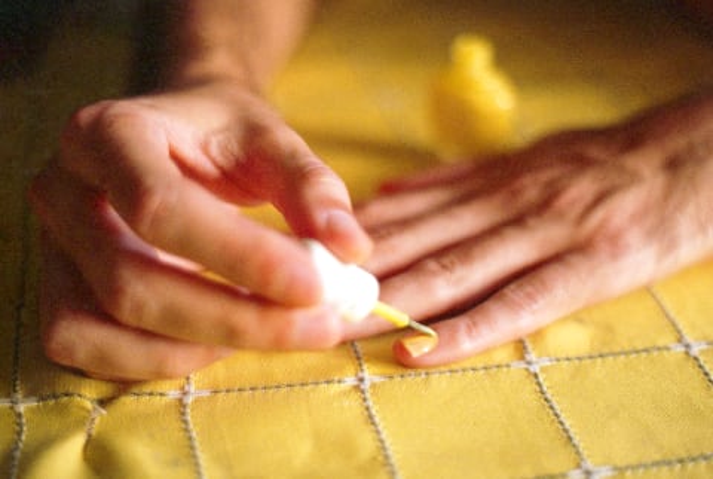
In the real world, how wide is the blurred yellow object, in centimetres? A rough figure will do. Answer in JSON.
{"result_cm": 3}
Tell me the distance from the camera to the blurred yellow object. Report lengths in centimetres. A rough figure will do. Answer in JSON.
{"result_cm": 49}
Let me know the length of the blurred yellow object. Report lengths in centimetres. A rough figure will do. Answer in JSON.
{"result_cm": 5}
